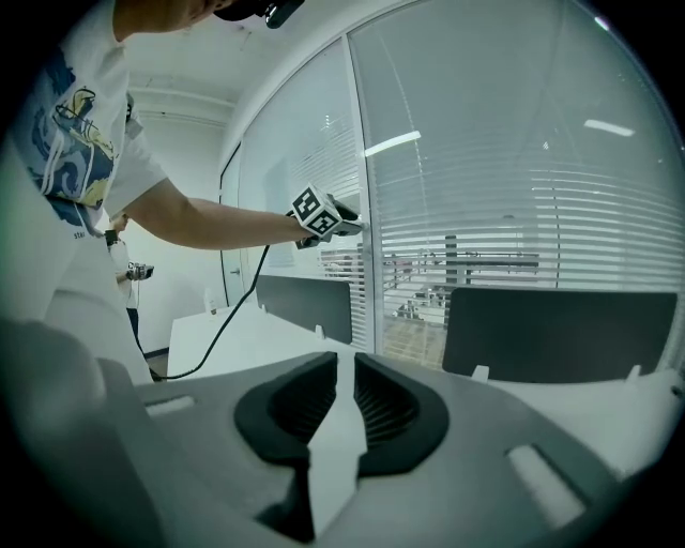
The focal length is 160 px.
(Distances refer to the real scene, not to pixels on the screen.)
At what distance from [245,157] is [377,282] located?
1.460 meters

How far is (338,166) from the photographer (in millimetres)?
508

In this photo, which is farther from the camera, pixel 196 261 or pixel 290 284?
pixel 196 261

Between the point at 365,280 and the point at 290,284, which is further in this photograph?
the point at 290,284

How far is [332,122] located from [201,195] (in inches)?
86.65

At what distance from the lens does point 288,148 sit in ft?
2.227

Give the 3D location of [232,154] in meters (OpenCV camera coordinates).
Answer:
(-1.216, -1.300, 1.335)

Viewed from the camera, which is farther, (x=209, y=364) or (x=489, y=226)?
(x=209, y=364)

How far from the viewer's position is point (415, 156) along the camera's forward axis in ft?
1.184

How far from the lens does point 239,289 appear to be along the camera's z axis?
52.52 inches

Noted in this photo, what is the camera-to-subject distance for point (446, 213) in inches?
13.35

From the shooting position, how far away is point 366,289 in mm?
484

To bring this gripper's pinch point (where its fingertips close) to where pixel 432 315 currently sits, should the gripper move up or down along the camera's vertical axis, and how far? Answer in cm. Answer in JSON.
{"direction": "down", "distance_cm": 5.7}

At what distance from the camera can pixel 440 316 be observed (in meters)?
0.365

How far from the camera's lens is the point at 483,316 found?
27.6cm

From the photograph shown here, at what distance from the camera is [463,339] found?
303 millimetres

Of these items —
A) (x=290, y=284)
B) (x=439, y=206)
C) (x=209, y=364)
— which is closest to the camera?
(x=439, y=206)

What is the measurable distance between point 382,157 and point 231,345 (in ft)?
2.895

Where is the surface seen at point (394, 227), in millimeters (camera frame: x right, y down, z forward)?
(142, -126, 428)

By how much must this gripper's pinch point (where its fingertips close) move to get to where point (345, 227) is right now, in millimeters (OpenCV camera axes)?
(12, -168, 294)

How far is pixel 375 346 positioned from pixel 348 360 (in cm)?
9.7

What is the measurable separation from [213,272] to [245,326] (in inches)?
62.55

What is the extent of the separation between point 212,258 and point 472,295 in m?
2.471

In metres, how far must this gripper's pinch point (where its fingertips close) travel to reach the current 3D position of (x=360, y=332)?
0.439

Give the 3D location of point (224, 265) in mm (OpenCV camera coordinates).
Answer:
(-1478, -83, 1742)

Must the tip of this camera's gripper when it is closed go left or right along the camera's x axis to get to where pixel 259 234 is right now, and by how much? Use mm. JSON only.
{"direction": "left", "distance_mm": 157}

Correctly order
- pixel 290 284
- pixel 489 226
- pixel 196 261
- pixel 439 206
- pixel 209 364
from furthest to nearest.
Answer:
pixel 196 261 → pixel 290 284 → pixel 209 364 → pixel 439 206 → pixel 489 226
